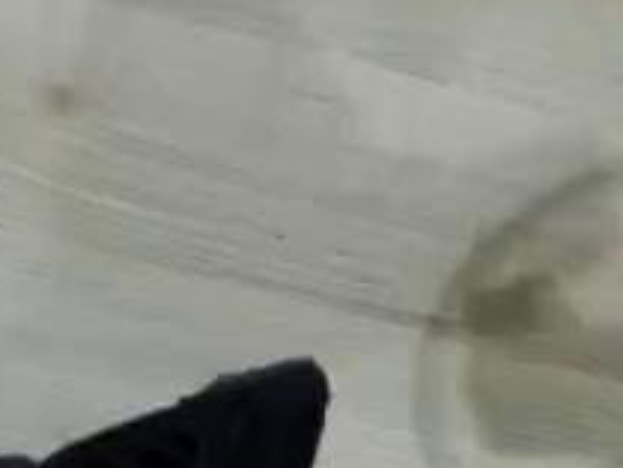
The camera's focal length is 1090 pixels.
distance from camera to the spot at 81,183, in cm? 43.9 centimetres
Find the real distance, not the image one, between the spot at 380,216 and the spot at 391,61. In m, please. 0.057 metres
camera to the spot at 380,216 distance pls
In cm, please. 41.1 centimetres
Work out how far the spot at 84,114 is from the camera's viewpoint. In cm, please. 43.8 centimetres
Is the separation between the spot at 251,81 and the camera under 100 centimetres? yep
